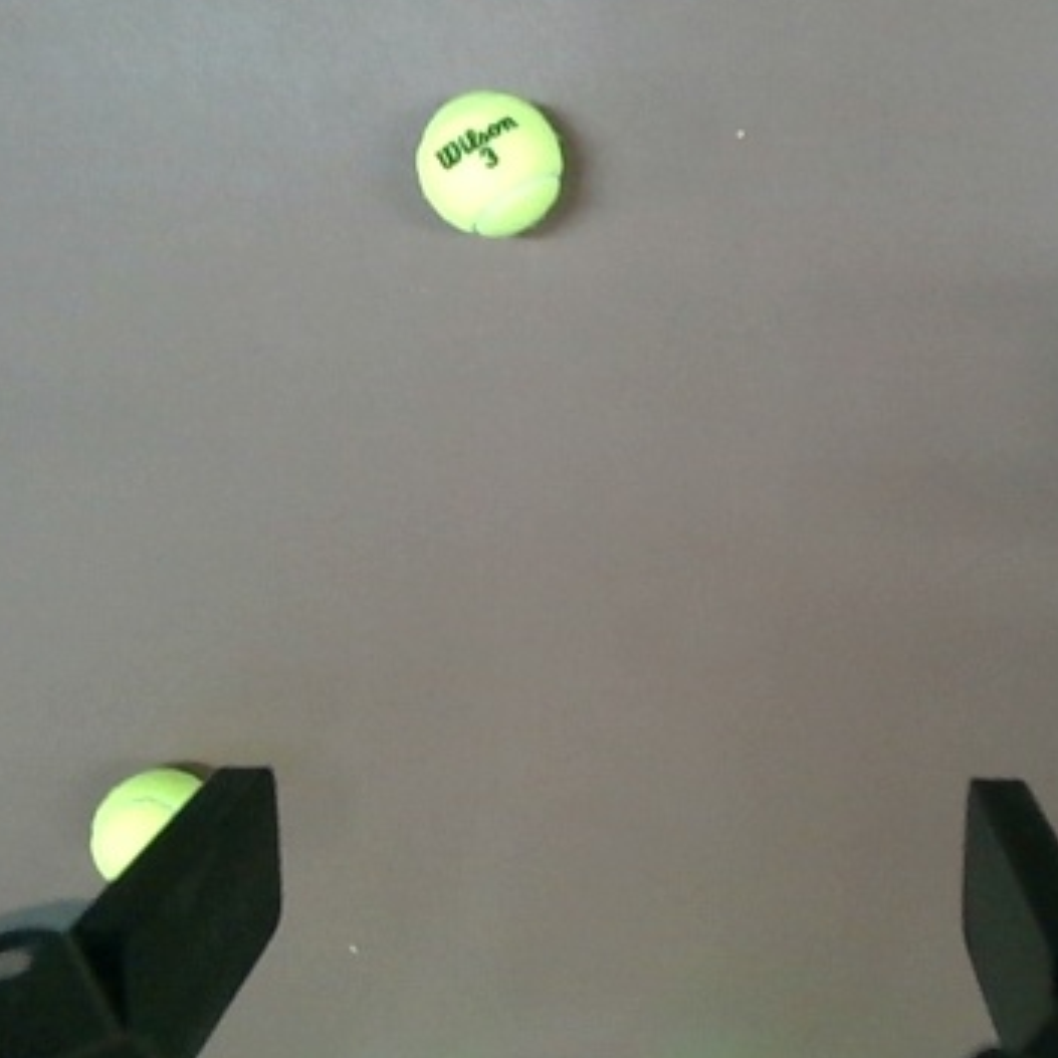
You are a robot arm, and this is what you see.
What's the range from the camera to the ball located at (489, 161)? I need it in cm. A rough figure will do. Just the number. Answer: 54
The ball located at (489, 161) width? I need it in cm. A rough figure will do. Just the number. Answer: 7
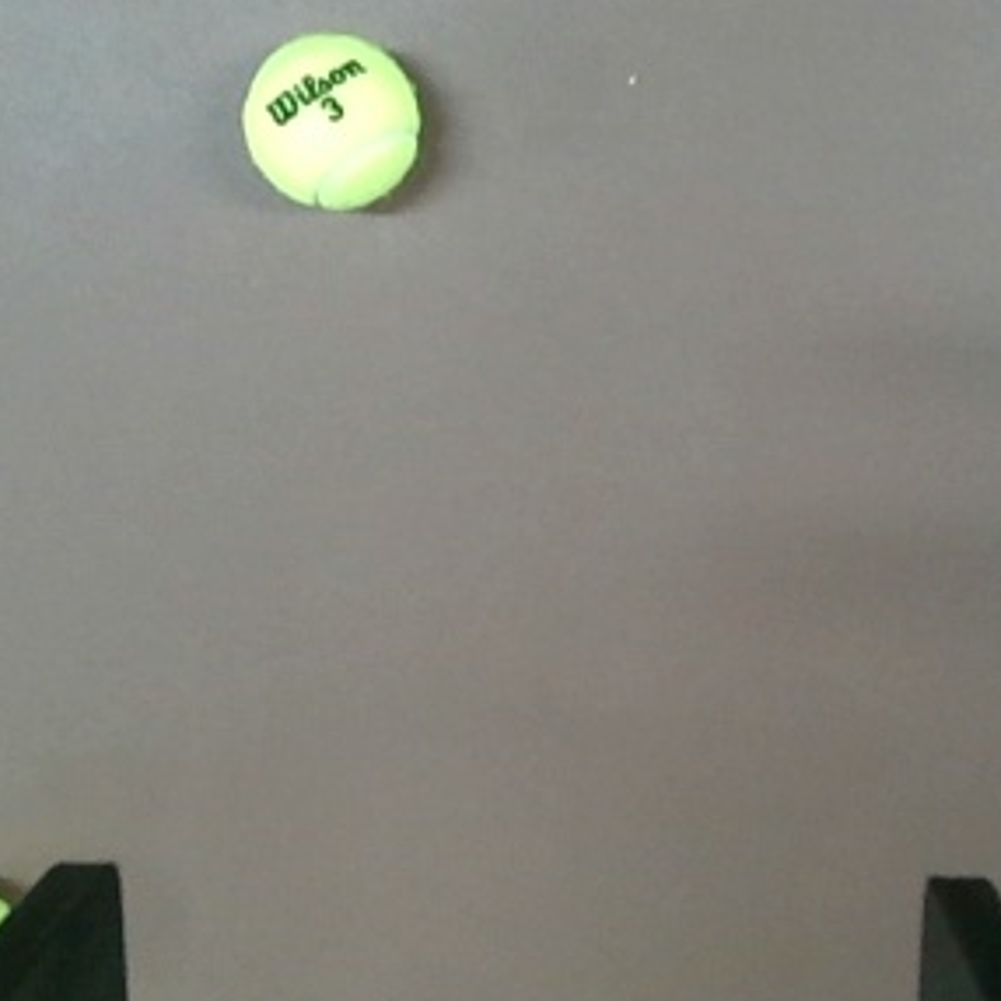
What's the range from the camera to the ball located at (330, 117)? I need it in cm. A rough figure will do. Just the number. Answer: 52
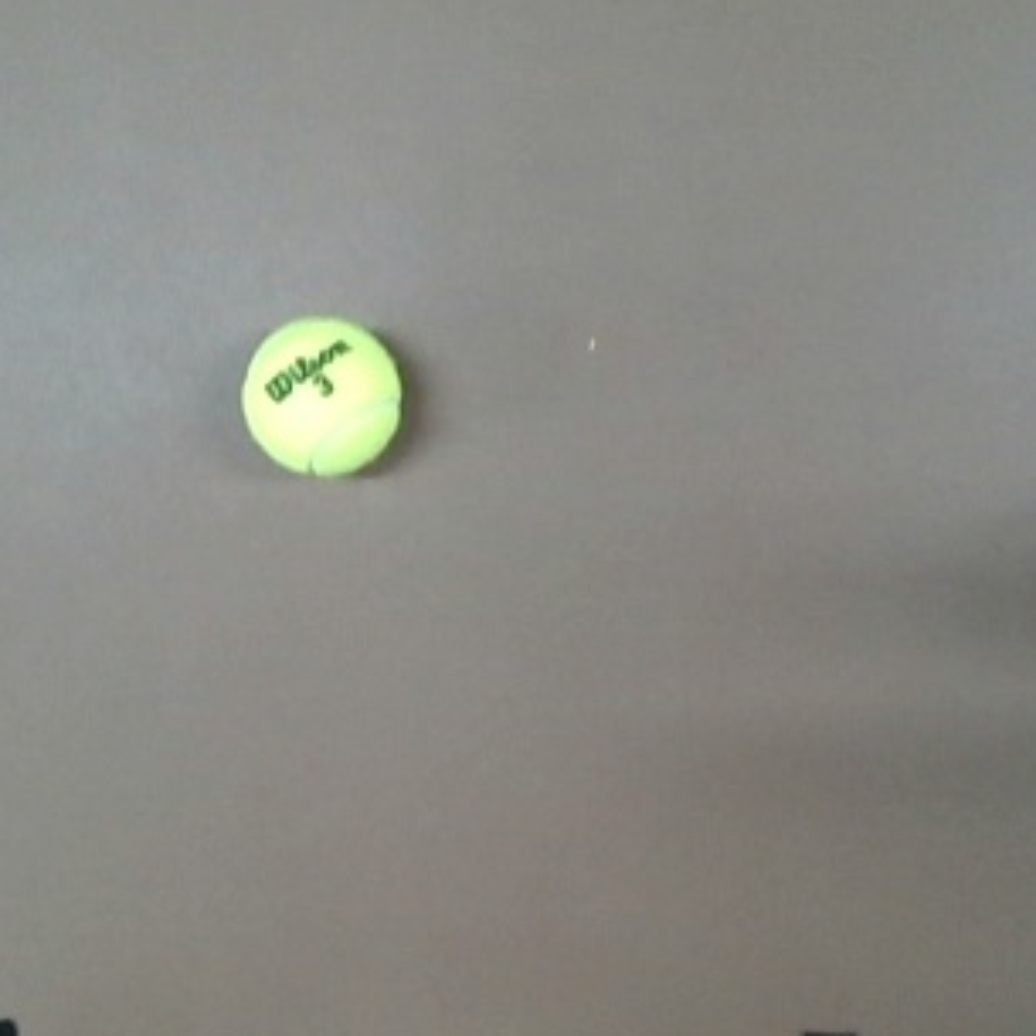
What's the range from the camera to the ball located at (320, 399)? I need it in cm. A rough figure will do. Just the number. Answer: 56
